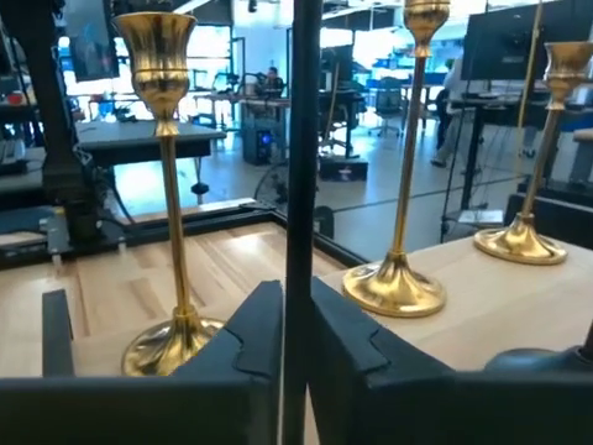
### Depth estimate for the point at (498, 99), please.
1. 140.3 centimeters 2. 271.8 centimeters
2.

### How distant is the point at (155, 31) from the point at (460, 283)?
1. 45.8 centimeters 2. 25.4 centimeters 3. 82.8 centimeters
2.

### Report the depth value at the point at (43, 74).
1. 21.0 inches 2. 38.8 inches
1.

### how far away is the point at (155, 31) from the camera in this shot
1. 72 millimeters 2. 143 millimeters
2.

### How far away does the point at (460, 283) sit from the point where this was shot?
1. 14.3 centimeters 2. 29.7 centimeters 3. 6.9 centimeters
2.

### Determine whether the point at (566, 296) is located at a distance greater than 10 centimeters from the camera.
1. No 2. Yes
2.

